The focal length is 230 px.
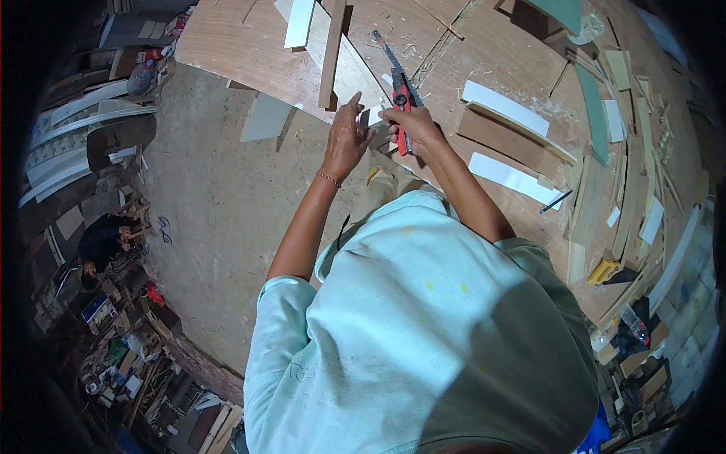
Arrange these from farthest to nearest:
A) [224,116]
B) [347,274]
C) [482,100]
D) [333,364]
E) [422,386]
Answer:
[224,116]
[482,100]
[347,274]
[333,364]
[422,386]

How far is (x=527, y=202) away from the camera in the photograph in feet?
1.452

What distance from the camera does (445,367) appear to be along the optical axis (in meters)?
0.158

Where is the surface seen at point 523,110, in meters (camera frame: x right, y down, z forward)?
(0.300, -0.252, 0.353)

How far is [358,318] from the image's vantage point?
0.216m

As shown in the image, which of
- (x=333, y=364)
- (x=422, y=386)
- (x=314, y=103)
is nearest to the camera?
(x=422, y=386)

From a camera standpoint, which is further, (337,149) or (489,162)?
(489,162)

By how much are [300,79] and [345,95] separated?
0.119 metres

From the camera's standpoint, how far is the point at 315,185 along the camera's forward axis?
34.7 centimetres

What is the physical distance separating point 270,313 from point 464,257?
234 millimetres

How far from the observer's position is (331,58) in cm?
35.0

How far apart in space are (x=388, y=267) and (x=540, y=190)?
409 millimetres

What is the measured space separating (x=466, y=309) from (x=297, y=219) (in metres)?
0.266

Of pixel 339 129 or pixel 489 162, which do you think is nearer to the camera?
pixel 339 129

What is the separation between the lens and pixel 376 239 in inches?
12.72

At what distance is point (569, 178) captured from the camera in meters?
0.387

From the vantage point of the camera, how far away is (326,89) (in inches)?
14.90

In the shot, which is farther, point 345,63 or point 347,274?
point 345,63

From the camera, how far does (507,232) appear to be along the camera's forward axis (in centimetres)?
29.9

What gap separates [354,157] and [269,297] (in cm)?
23.8

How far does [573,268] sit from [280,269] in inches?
27.74

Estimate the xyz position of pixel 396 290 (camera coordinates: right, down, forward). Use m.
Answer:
(0.021, 0.056, 0.230)

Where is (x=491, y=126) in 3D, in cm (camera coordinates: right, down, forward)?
(22.3, -21.0, 37.4)
